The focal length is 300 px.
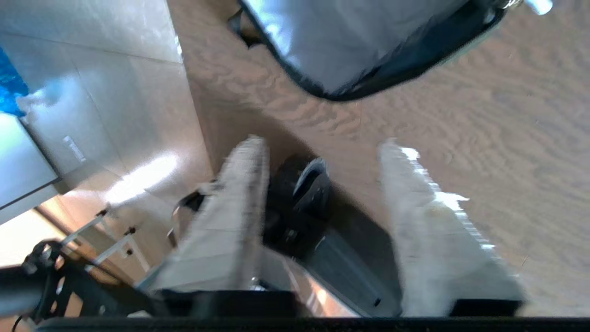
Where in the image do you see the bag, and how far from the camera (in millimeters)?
[369,41], 415 millimeters

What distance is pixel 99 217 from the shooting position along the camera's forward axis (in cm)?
193.6

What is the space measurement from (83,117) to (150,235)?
2.411ft

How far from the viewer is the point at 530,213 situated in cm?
43.3

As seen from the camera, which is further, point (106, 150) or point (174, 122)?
point (106, 150)

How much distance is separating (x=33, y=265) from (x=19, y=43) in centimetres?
115.5

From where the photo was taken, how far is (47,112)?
1462mm

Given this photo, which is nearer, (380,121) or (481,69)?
(481,69)

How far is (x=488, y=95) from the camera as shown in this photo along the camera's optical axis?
38.1cm

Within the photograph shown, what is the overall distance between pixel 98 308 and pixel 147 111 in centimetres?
58.8

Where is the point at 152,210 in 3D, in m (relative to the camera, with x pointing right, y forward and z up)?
(-0.665, 1.377, -0.200)

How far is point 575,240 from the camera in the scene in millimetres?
418

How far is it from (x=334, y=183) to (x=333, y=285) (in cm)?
26.2

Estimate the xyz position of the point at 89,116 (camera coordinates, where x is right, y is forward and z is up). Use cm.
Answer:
(-82.1, 117.6, 20.0)

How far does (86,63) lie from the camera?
37.32 inches

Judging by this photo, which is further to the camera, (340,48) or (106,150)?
(106,150)

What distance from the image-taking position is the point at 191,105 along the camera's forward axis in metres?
0.752

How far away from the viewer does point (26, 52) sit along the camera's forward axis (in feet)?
3.929
